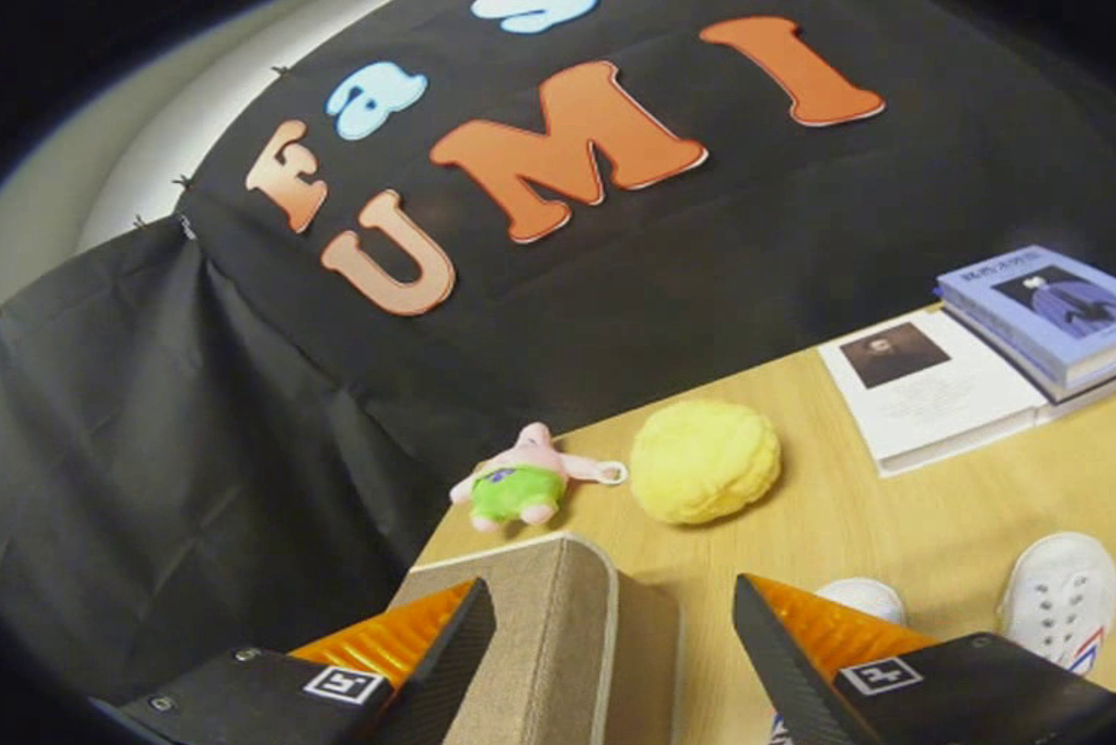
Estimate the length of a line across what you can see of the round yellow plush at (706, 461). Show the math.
Real size ~ 14.7 cm
Endpoints: (630, 461), (780, 461)
Size in the image = 780 - 630 = 150 px
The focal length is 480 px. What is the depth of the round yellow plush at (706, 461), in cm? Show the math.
Distance = focal length * real size / size in the image = 480 * 14.7 / 150 = 47.0 cm
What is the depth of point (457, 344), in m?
0.93
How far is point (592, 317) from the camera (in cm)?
82.6
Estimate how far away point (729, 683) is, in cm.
30.4
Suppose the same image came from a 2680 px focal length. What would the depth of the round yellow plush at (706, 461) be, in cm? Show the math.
Distance = focal length * real size / size in the image = 2680 * 14.7 / 150 = 262.6 cm
